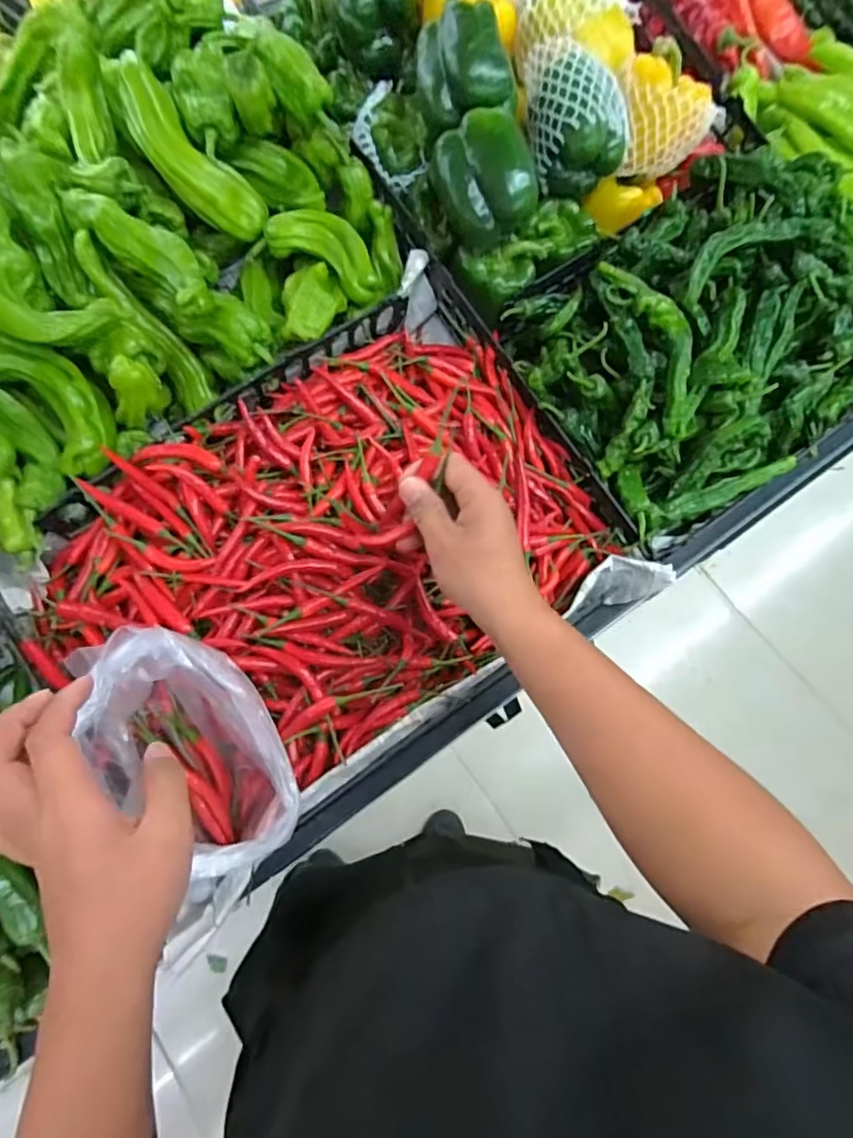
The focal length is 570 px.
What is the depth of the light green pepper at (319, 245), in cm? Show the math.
Endpoints: (265, 223), (382, 292)
Actual span ≈ 12.9 cm
Span in pixels = √((382 - 265)² + (292 - 223)²) = 136 px
Distance from the camera = focal length · actual span / span in pixels = 570 · 12.9 / 136 = 54.1 cm
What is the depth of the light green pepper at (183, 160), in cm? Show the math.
Endpoints: (109, 71), (256, 240)
Actual span ≈ 20.3 cm
Span in pixels = √((256 - 109)² + (240 - 71)²) = 224 px
Distance from the camera = focal length · actual span / span in pixels = 570 · 20.3 / 224 = 51.7 cm
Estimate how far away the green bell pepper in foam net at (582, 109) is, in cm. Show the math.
Endpoints: (556, 37), (590, 193)
Actual span ≈ 16.2 cm
Span in pixels = √((590 - 556)² + (193 - 37)²) = 160 px
Distance from the camera = focal length · actual span / span in pixels = 570 · 16.2 / 160 = 57.7 cm
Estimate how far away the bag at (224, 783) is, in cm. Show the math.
Endpoints: (83, 648), (203, 950)
Actual span ≈ 23.6 cm
Span in pixels = √((203 - 83)² + (950 - 648)²) = 325 px
Distance from the camera = focal length · actual span / span in pixels = 570 · 23.6 / 325 = 41.4 cm
